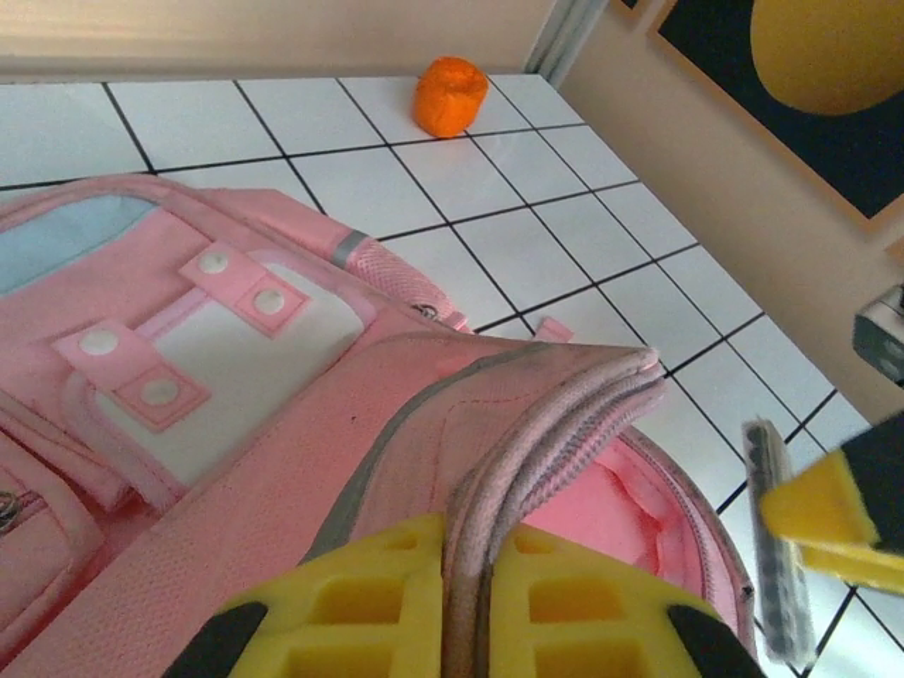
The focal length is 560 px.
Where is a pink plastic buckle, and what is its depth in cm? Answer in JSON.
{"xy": [223, 271], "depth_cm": 25.3}
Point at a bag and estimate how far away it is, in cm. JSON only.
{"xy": [240, 389], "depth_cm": 22.3}
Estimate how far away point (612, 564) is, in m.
0.074
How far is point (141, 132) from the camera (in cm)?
39.9
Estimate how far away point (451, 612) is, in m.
0.066
